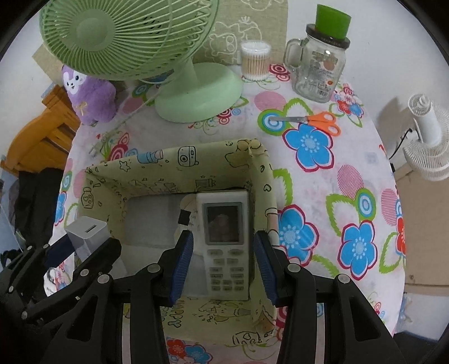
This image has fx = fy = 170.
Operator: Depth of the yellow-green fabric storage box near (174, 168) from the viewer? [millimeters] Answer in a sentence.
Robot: Seen from the camera, the yellow-green fabric storage box near (174, 168) lies at a depth of 153 mm.
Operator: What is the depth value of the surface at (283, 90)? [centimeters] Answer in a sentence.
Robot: The surface at (283, 90) sits 27.2 cm from the camera.
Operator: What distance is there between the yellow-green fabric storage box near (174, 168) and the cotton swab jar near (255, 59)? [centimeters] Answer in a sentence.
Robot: Measured point to point, the yellow-green fabric storage box near (174, 168) and the cotton swab jar near (255, 59) are 25.3 cm apart.
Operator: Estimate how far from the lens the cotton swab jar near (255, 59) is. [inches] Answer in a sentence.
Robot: The cotton swab jar near (255, 59) lies at roughly 9.3 in from the camera.
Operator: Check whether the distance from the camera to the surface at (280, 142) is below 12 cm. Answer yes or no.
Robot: No.
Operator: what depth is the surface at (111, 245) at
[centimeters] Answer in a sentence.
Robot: The depth of the surface at (111, 245) is 11.1 cm.
